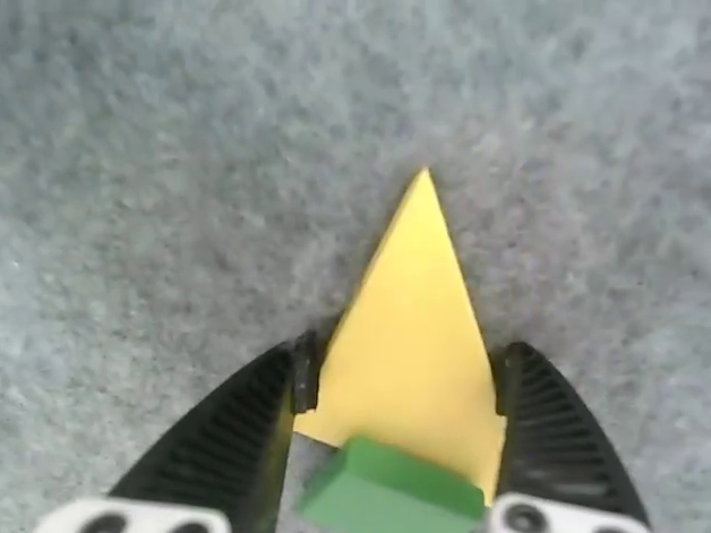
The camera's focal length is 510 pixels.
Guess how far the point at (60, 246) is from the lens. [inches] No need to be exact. 4 in
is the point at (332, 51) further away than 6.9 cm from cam yes
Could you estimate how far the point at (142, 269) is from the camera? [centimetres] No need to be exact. 11 cm
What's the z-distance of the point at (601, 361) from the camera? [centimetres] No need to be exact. 12 cm
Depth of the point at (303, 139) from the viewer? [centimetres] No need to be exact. 10 cm
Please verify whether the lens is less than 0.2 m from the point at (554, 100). yes
